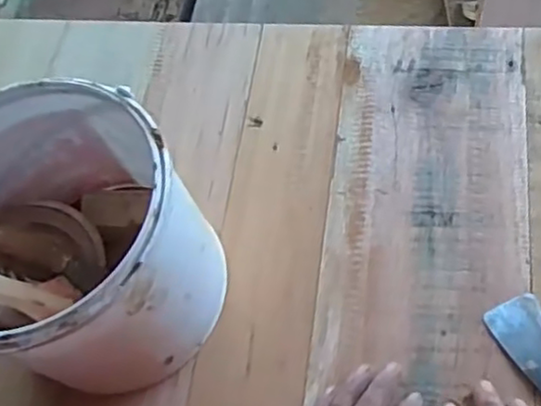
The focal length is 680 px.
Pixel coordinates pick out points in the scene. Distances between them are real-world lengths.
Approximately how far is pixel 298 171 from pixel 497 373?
246mm

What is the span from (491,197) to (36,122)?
14.94 inches

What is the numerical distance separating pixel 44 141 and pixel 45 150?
0.034ft

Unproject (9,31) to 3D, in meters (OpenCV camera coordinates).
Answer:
(-0.277, -0.185, 0.747)

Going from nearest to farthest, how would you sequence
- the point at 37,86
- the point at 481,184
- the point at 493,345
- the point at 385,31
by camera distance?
the point at 37,86, the point at 493,345, the point at 481,184, the point at 385,31

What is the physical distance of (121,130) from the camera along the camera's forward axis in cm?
55.6

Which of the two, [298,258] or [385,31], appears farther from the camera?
[385,31]

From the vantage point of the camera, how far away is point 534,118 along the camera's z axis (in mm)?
613

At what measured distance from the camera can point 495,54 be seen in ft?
2.128

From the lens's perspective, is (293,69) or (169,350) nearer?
(169,350)

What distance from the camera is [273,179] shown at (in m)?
0.637

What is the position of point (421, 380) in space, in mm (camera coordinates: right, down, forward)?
(120, 140, 541)

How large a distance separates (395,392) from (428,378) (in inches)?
1.12

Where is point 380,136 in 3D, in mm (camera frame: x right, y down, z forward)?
(105, -63, 635)

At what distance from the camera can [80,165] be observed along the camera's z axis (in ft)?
1.937

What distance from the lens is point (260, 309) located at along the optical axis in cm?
59.0

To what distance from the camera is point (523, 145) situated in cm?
60.4

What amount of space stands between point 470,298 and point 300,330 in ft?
0.472

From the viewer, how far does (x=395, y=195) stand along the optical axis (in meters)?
0.606

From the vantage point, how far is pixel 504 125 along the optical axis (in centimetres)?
61.5

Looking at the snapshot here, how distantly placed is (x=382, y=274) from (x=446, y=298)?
0.057 m

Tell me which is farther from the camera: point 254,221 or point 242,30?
point 242,30

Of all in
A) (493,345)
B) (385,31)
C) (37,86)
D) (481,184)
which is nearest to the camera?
(37,86)
